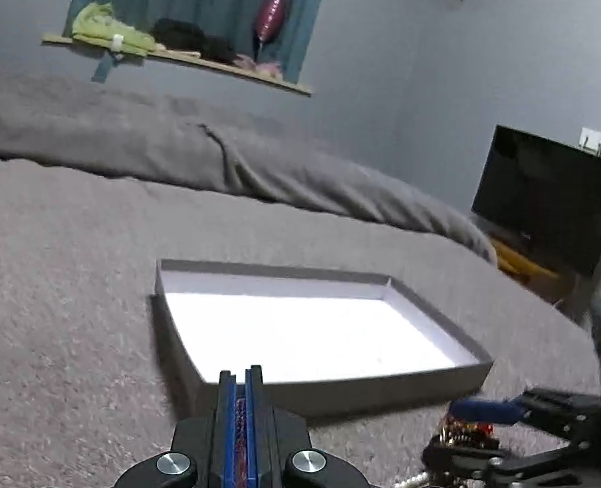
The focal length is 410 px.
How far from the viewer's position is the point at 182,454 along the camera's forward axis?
0.078m

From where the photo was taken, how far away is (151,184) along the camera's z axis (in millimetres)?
745

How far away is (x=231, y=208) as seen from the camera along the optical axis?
0.737 metres

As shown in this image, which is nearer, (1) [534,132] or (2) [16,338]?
(2) [16,338]

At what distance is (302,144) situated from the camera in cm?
138.0

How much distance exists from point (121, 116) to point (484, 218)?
5.088ft

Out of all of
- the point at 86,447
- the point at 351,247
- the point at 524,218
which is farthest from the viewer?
the point at 524,218

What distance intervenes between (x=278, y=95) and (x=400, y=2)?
1.126 m

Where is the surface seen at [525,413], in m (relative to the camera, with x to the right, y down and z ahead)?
(0.165, 0.115, 0.243)

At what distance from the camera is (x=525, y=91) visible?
179.1 cm

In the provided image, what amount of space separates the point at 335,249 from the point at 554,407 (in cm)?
47.1

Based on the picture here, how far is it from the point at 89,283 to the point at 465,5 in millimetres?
2730

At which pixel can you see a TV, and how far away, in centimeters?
(548,199), 144.2 centimeters

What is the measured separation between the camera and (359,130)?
2.667m

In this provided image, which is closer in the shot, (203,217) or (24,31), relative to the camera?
(203,217)

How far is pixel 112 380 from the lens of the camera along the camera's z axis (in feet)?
0.812

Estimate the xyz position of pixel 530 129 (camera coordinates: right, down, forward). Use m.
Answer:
(1.159, -0.584, 1.764)

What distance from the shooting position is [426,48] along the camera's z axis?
2.504m

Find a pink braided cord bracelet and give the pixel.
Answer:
(240, 428)
